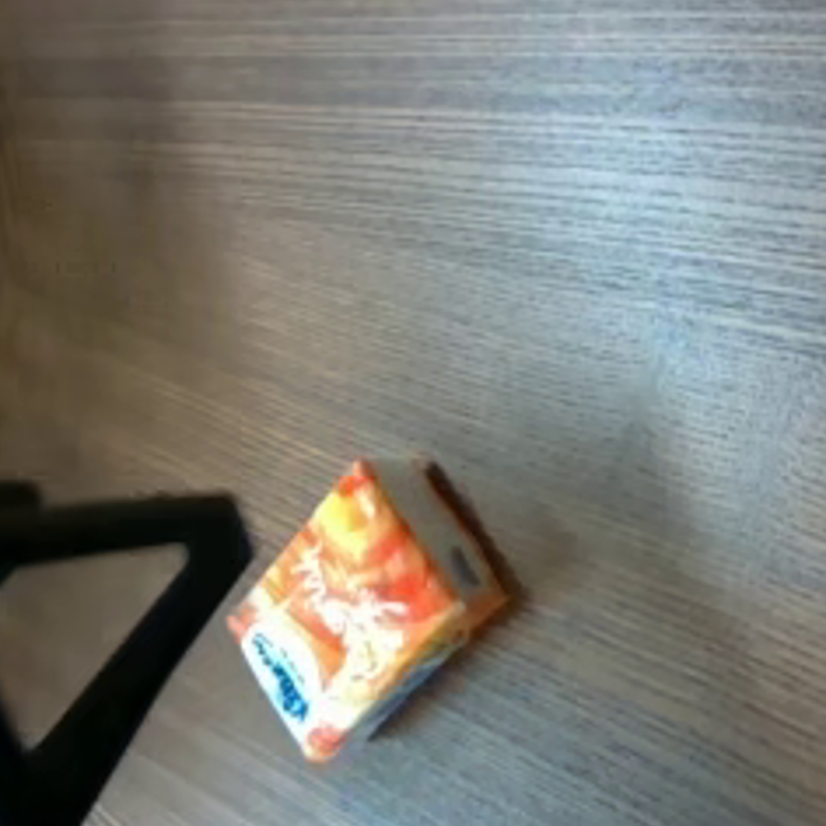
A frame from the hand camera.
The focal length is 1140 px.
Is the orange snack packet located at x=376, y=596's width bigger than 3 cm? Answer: yes
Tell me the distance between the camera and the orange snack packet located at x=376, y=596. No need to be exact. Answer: approx. 29 cm
